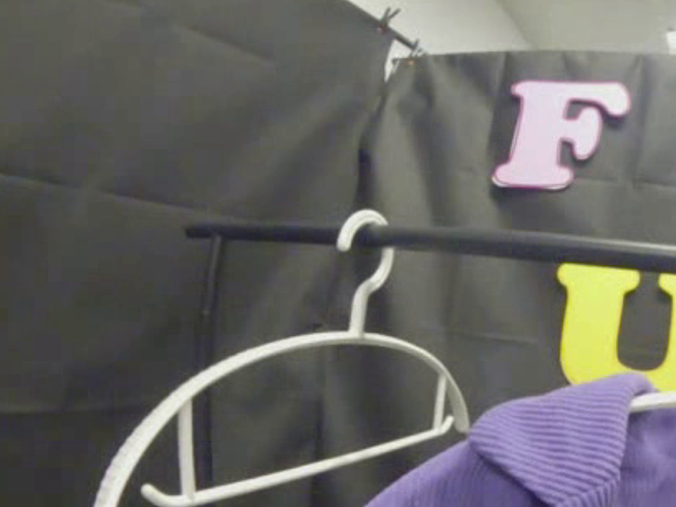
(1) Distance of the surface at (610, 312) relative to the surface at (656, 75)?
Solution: Somewhere around 71.5 cm.
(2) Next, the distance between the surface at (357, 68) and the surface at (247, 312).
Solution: Roughly 81.1 cm in a straight line.
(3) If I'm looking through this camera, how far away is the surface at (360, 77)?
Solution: 144.6 cm from the camera.
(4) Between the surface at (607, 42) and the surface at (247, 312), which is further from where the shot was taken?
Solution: It's the surface at (607, 42).
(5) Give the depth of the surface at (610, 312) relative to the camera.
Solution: The camera is 95.1 cm from the surface at (610, 312).
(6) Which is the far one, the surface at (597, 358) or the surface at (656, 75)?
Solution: The surface at (656, 75), it's more distant.
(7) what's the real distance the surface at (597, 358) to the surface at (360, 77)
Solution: Close to 106.5 cm.
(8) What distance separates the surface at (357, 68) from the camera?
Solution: Approximately 143.9 cm.
